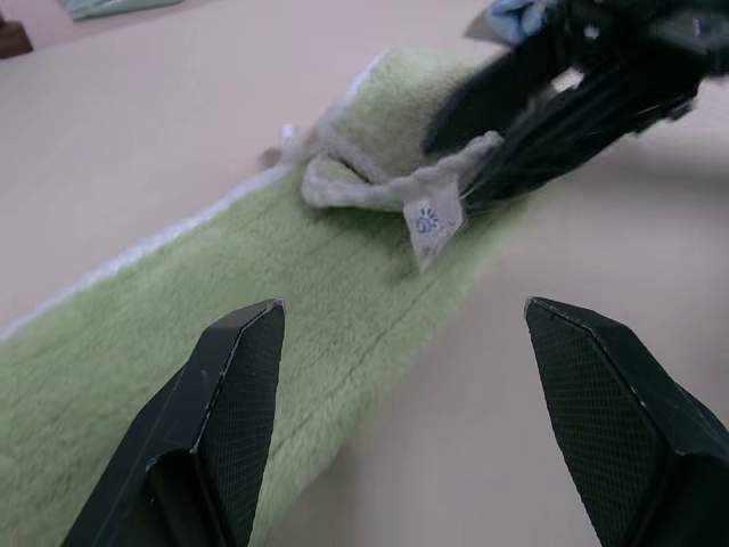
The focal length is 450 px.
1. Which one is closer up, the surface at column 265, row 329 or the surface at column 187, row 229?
The surface at column 265, row 329.
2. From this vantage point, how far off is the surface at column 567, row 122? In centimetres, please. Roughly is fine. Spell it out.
Fifteen centimetres.
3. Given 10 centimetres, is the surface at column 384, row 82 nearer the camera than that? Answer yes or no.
No.
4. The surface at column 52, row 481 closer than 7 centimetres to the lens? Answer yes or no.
No.
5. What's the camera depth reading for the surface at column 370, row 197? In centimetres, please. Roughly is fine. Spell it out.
Nineteen centimetres.
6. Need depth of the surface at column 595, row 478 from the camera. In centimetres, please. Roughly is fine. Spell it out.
Seven centimetres.
